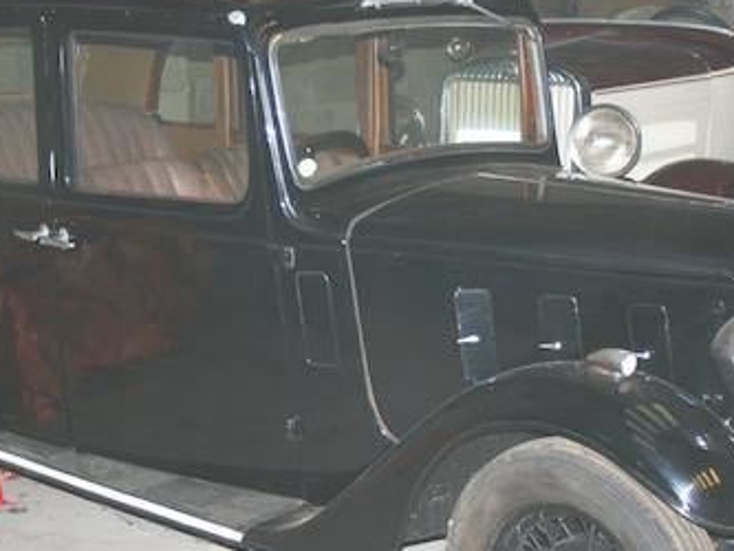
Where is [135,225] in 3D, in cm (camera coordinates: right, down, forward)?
(-62, -13, 396)

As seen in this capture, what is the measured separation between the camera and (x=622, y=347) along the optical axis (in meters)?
3.32

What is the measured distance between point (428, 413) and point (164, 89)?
127 centimetres

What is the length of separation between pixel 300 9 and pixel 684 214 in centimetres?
110

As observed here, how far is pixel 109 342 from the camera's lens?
4.13m

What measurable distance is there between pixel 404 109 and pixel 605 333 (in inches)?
38.8

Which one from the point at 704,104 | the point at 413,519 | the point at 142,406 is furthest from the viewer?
the point at 704,104

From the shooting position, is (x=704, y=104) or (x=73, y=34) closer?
(x=73, y=34)

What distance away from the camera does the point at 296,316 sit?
147 inches

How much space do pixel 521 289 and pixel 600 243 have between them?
8.5 inches

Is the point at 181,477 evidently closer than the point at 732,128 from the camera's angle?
Yes

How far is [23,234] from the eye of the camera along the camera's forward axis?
426cm

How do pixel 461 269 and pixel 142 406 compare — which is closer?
pixel 461 269

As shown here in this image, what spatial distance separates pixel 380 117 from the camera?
393 centimetres

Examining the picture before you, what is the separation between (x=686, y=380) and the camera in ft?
10.7

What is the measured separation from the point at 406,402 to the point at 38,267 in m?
1.26

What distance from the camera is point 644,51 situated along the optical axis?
21.6 feet

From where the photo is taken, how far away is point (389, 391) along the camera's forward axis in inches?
144

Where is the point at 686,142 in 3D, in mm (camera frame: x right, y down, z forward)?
(1408, -587, 6481)

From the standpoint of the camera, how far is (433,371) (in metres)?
3.58

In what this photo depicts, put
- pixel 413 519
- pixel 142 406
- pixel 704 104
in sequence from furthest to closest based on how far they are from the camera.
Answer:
pixel 704 104 → pixel 142 406 → pixel 413 519

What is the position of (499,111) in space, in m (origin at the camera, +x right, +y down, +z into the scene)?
(0.38, -0.47, 4.19)

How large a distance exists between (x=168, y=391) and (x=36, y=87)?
0.93 meters
